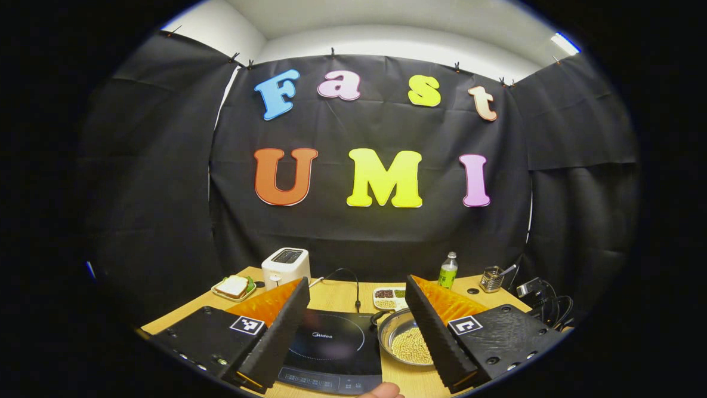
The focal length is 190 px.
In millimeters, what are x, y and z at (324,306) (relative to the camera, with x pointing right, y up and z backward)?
(-94, -384, -510)

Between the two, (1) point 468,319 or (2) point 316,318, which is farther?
(2) point 316,318

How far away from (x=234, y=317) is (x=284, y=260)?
53.7 cm

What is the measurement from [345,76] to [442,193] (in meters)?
0.84

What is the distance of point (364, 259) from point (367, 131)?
65.4cm

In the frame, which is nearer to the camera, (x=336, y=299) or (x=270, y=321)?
(x=270, y=321)

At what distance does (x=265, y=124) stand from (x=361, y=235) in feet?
2.52

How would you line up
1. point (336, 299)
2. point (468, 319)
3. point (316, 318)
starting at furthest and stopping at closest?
point (336, 299) → point (316, 318) → point (468, 319)

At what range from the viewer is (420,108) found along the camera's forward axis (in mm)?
816

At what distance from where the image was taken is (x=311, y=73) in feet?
2.73

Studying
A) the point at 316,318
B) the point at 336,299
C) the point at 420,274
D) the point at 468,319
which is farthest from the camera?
the point at 420,274

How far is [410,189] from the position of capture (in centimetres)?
81.8

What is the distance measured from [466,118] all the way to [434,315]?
3.391 ft

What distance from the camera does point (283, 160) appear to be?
2.684ft

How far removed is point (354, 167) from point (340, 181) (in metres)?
0.09

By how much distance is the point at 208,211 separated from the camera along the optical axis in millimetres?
722

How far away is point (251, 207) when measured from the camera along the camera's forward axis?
806 millimetres

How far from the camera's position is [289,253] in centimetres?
63.2

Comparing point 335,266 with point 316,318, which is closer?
point 316,318

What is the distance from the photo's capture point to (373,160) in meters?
0.82

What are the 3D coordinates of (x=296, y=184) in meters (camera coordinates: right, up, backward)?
(-0.254, 0.070, -0.824)

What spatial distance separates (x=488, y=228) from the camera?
744 mm

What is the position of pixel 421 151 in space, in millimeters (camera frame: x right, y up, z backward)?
(314, 249, -818)
